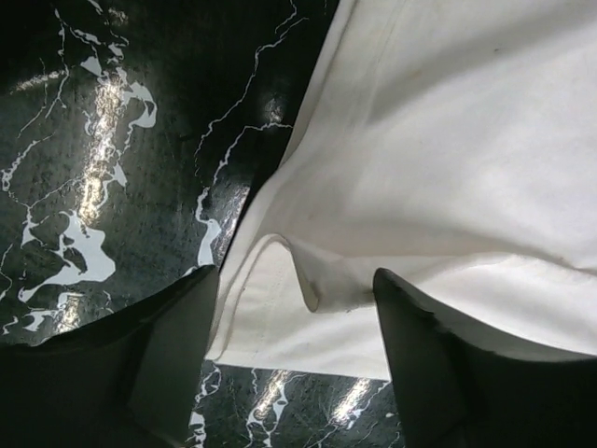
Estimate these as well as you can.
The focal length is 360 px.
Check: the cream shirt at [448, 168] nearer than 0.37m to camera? Yes
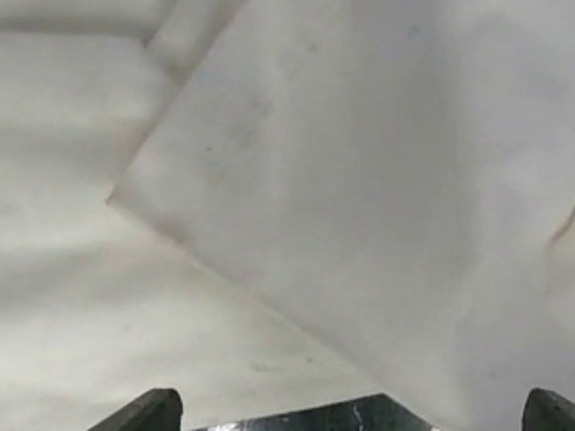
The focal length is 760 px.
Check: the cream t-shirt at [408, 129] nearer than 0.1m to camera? No
